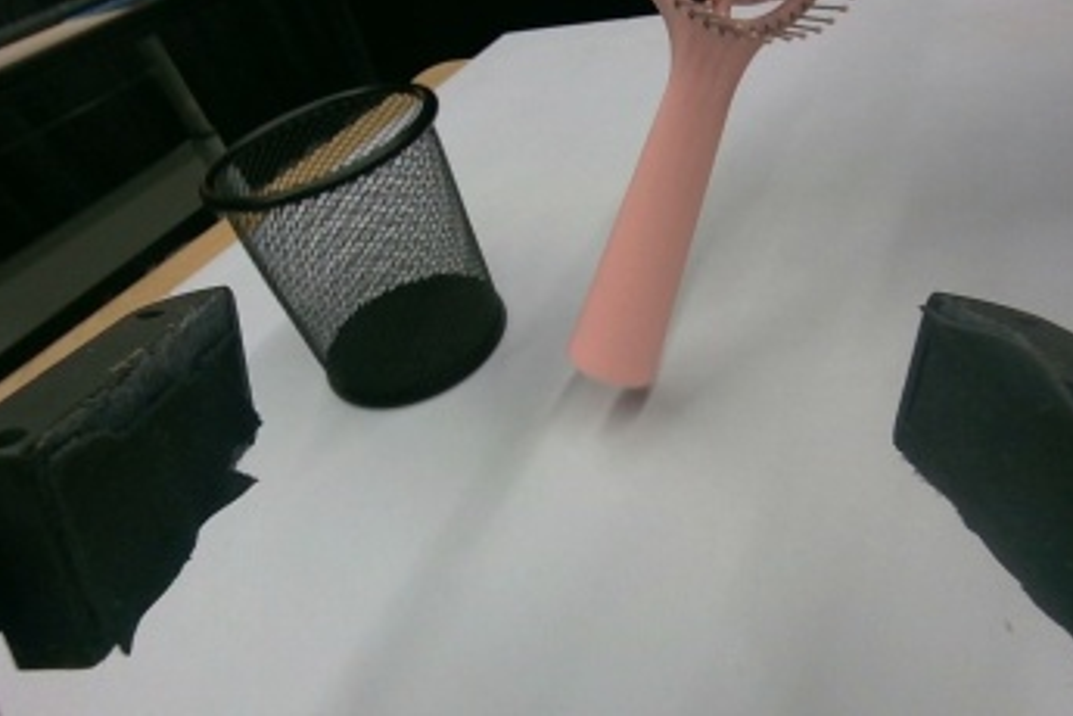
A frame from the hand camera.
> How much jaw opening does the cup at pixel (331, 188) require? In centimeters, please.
Somewhere near 7.6 centimeters.
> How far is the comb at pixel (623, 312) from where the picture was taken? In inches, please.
About 8.4 inches from the camera.
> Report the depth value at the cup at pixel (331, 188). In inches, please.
It's 8.5 inches away.
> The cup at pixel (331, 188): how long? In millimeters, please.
It's 124 millimeters long.
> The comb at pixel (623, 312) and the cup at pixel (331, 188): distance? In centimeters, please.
They're about 10.1 centimeters apart.
